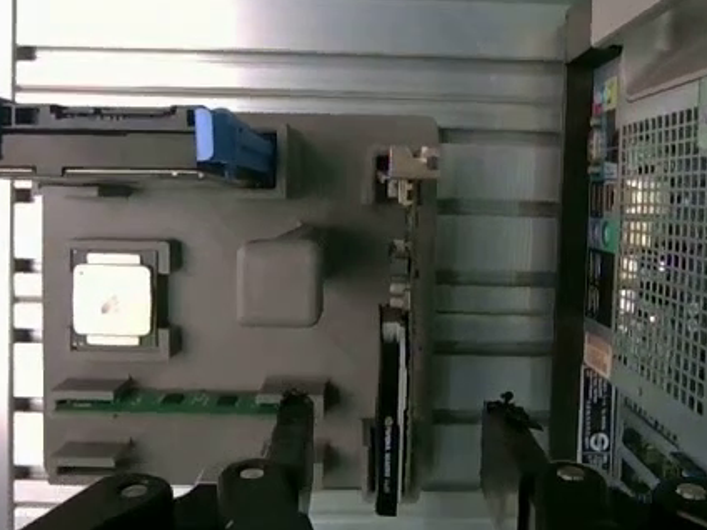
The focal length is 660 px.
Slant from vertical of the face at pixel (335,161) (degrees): 89 degrees
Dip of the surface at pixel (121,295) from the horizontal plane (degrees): 3 degrees
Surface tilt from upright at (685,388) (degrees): 3 degrees
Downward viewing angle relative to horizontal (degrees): 84 degrees
